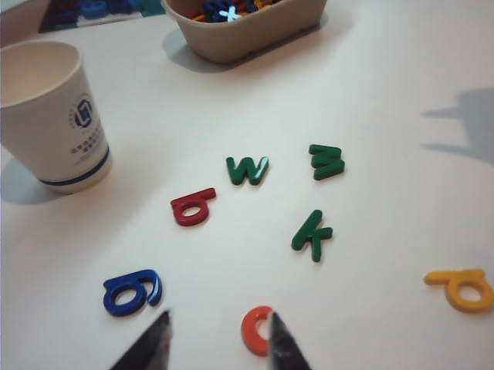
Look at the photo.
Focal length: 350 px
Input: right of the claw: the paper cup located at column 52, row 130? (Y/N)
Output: N
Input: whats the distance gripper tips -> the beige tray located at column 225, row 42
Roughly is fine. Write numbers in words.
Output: thirty centimetres
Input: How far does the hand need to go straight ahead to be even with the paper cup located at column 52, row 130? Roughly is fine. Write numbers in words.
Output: fourteen centimetres
